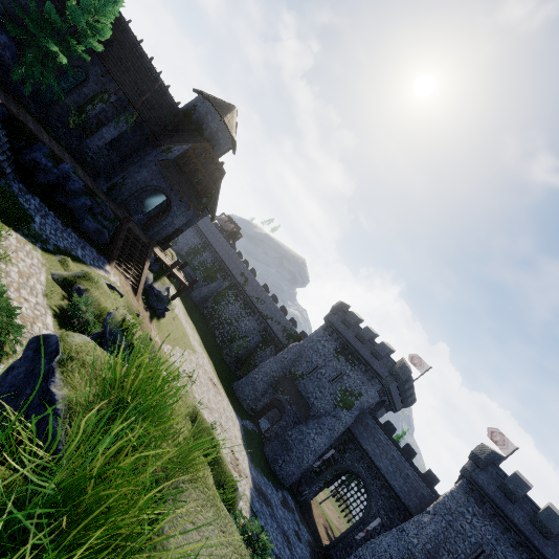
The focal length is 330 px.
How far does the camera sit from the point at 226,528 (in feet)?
10.9

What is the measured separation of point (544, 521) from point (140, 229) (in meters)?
38.4

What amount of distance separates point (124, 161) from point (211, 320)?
29.9 meters

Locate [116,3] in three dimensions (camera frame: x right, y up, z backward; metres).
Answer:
(-9.90, 16.74, -19.67)

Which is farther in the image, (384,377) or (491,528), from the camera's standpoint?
(384,377)

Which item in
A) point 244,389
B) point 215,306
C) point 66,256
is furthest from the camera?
point 215,306

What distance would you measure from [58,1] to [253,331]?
39.2m

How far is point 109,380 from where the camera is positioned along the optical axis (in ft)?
9.96

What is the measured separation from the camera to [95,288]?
597 inches

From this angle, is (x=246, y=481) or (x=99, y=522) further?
(x=246, y=481)

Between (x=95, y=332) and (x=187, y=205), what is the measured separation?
18642mm

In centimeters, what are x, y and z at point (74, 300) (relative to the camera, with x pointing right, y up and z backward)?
(-837, -87, -1341)

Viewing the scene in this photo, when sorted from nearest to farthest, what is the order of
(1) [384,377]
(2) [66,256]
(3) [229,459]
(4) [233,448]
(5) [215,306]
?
(2) [66,256], (3) [229,459], (4) [233,448], (1) [384,377], (5) [215,306]

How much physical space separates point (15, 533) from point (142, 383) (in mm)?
1407

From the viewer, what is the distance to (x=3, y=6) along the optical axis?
1764 centimetres

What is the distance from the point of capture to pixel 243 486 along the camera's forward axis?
77.1 ft

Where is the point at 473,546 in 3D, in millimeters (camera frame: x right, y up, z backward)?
(14807, -20454, -26569)

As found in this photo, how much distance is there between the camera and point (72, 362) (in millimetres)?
3063

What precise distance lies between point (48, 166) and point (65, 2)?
35.6ft

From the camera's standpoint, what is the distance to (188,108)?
3005cm

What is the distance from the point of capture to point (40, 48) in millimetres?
18907

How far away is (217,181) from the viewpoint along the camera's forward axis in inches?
1175

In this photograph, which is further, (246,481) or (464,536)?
(464,536)
